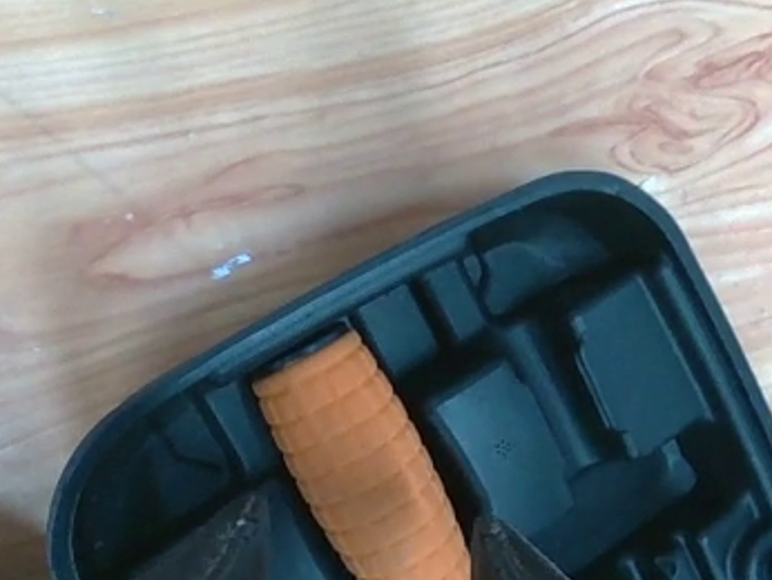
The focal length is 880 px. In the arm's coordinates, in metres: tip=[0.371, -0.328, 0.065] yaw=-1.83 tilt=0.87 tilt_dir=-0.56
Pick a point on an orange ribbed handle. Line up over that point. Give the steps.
Orange ribbed handle: at (353, 453)
Going straight down, the gripper lands at: (329, 506)
Gap right in the picture ~ 0.004 m
Gap up in the picture ~ 0.010 m
Picture right, in the arm's axes = (cos(yaw), sin(yaw)) = (cos(-1.83), sin(-1.83)) = (-0.256, -0.967)
Picture up, in the arm's axes = (-sin(yaw), cos(yaw)) = (0.967, -0.256)
Move = gap right * picture right + gap up * picture up = 0.004 * (-0.256, -0.967) + 0.010 * (0.967, -0.256) = (0.009, -0.006) m
Target = tip + move = (0.371, -0.328) + (0.009, -0.006) = (0.380, -0.334) m
Length of the move = sqrt(0.009**2 + (-0.006)**2) = 0.011 m
Lined up before moving (within 0.02 m)? 0.011 < 0.02, so yes
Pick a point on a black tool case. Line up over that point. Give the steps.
Black tool case: at (552, 342)
Going straight down, the gripper lands at: (329, 506)
Gap right in the picture ~ 0.051 m
Gap up in the picture ~ 0.033 m
Picture right, in the arm's axes = (cos(yaw), sin(yaw)) = (cos(-1.83), sin(-1.83)) = (-0.256, -0.967)
Picture up, in the arm's axes = (-sin(yaw), cos(yaw)) = (0.967, -0.256)
Move = gap right * picture right + gap up * picture up = 0.051 * (-0.256, -0.967) + 0.033 * (0.967, -0.256) = (0.019, -0.058) m
Target = tip + move = (0.371, -0.328) + (0.019, -0.058) = (0.390, -0.386) m
Length of the move = sqrt(0.019**2 + (-0.058)**2) = 0.061 m
Lined up before moving (within 0.02 m)? 0.061 >= 0.02, so no
